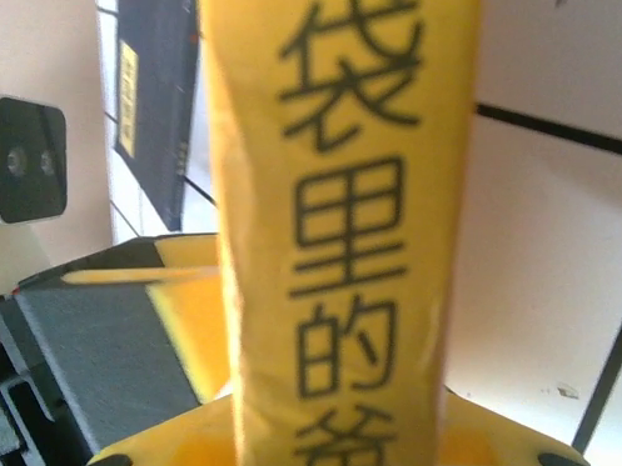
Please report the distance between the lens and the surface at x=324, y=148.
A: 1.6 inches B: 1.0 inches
A
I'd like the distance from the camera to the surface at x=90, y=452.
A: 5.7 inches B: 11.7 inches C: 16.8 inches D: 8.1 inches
A
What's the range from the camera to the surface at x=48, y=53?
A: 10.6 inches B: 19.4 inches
B
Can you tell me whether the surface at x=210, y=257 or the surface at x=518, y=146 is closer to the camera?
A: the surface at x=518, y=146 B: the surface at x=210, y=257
A
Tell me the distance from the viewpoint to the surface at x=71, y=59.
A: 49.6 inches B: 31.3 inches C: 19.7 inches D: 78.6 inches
C
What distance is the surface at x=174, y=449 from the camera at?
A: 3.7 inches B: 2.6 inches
B
